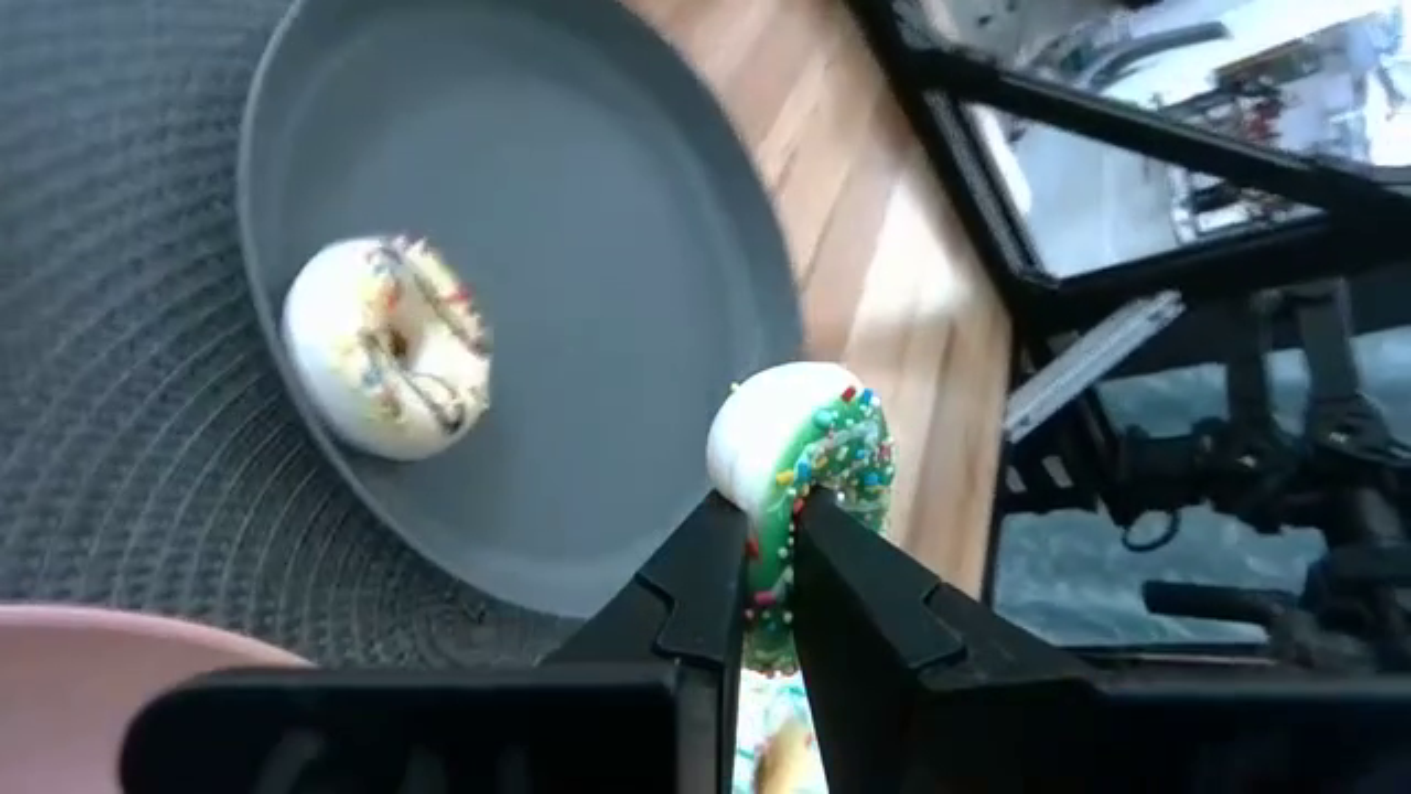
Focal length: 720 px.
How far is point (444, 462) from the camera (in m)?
0.177
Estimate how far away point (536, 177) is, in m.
0.217
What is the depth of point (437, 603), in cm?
17.1
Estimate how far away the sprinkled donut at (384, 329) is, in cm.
13.7
